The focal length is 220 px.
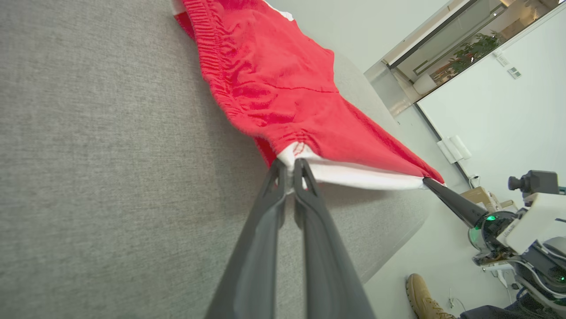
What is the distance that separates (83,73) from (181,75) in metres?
0.06

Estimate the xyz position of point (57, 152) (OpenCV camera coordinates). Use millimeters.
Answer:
(-106, 0, 97)

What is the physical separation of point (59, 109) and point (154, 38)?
0.09 metres

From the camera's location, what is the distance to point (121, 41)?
14.2 cm

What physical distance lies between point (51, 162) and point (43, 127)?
0.059 feet

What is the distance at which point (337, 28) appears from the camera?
869 millimetres

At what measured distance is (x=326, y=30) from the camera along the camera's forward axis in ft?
2.81

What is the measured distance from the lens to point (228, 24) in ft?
0.67

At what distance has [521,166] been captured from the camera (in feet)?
8.04

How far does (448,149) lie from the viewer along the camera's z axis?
9.675 feet

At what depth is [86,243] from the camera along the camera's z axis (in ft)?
0.30

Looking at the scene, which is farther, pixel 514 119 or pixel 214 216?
pixel 514 119

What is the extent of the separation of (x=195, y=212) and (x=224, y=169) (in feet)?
0.12

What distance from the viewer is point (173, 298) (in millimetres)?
108

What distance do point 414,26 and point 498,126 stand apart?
9.006ft

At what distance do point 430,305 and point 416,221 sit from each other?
61.3 centimetres

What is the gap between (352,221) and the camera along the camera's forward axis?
23.6cm

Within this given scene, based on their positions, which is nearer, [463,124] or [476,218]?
[476,218]

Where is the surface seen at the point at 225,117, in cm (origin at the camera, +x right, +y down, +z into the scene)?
(-4.6, -2.9, 17.3)

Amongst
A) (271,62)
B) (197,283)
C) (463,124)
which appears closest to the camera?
(197,283)

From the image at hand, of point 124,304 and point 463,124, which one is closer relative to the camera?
point 124,304

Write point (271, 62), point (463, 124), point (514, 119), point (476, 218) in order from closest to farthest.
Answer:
point (271, 62) → point (476, 218) → point (514, 119) → point (463, 124)

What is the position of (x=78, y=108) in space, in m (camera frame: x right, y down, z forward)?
(-0.108, -0.024, 0.110)
